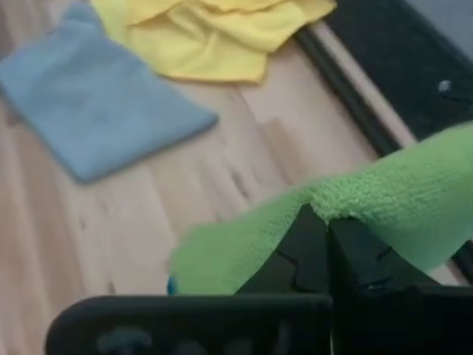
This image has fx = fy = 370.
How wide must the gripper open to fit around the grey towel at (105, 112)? 5.5 inches.
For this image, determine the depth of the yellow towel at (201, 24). 18.5 inches.
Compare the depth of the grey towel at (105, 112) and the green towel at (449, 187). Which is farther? The grey towel.
